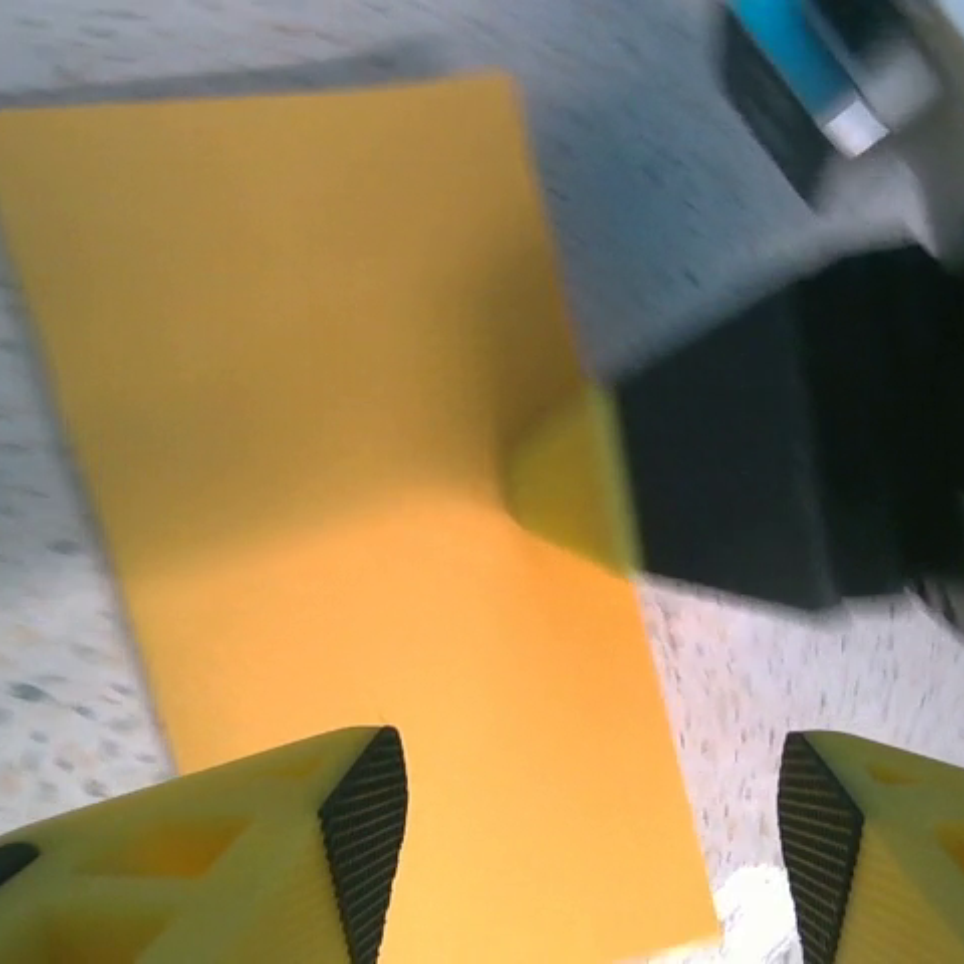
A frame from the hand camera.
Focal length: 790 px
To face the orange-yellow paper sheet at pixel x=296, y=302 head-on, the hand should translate 0.059m to the left and 0.034m up.
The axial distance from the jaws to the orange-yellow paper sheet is 0.086m.
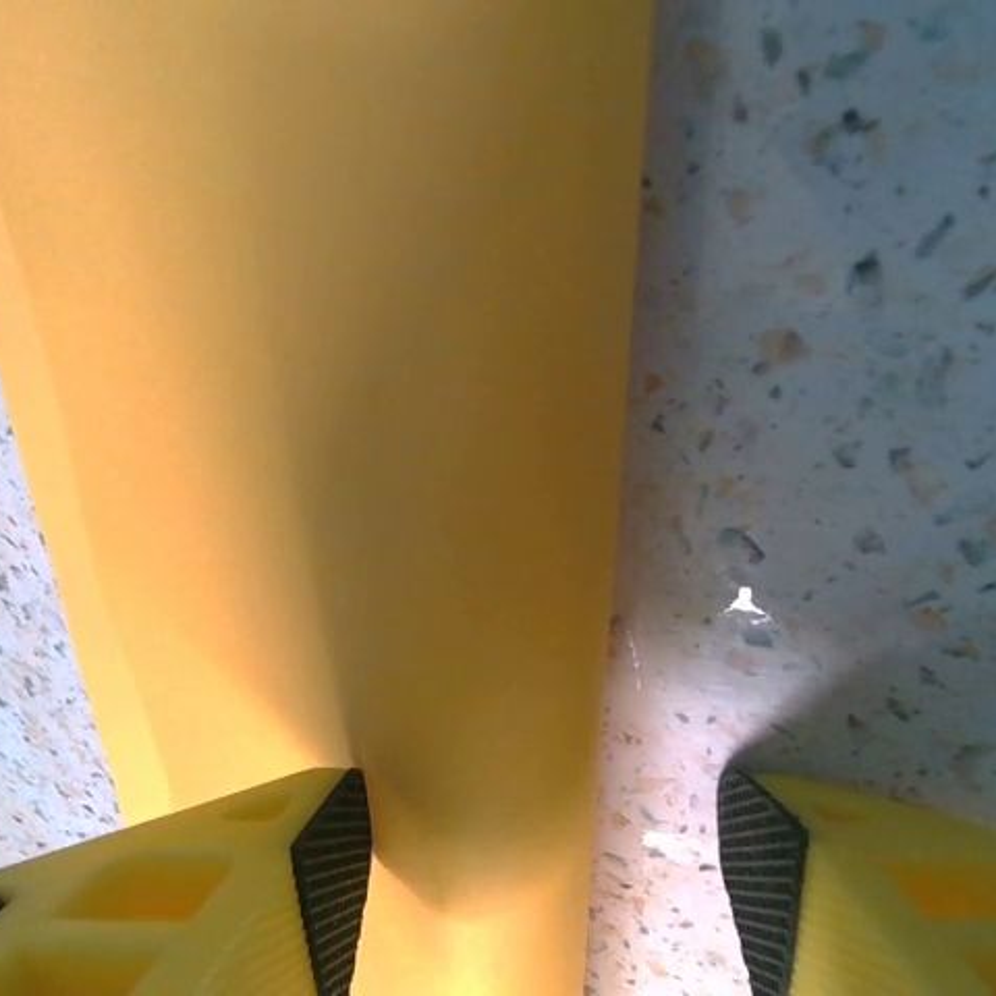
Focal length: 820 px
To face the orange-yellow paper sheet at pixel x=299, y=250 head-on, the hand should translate 0.025m to the left and 0.059m up.
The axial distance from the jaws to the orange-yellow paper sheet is 0.017m.
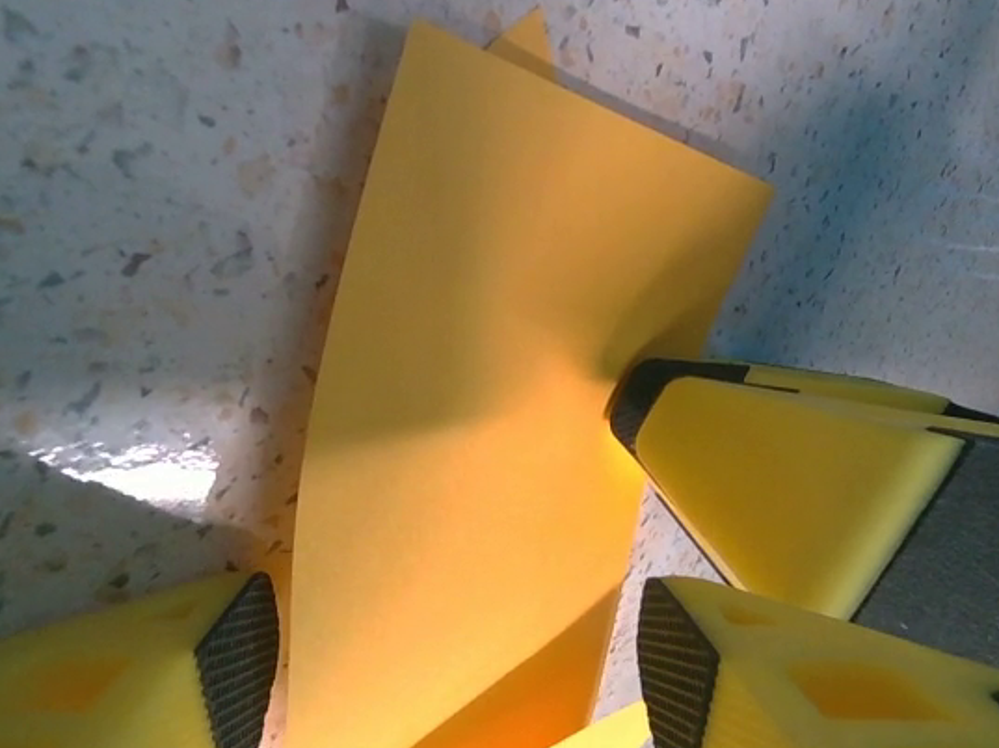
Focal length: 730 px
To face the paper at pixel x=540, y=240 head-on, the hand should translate 0.011m to the right and 0.040m up.
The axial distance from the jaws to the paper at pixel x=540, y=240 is 0.029m.
